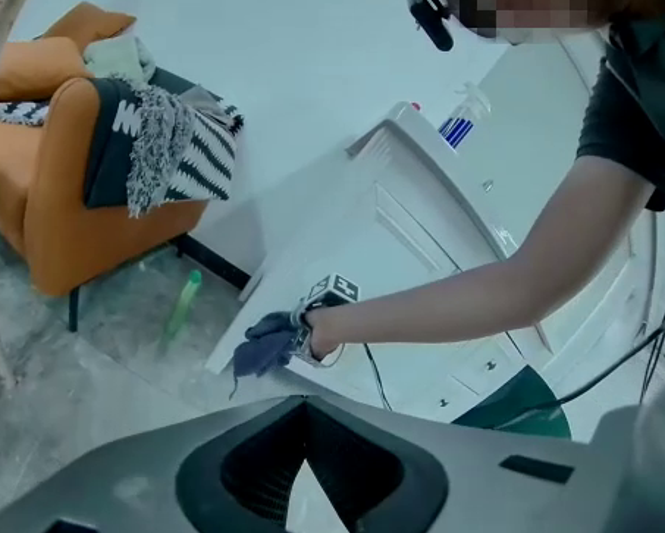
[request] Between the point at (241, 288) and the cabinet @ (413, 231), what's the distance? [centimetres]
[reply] 79.9 centimetres.
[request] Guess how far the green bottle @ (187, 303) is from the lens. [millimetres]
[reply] 514 millimetres.
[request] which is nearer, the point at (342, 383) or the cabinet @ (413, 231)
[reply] The cabinet @ (413, 231).
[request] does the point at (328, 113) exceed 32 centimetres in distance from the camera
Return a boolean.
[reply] True
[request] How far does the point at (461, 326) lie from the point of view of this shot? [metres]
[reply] 0.259 metres.
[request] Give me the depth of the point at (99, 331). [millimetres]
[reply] 369 millimetres.
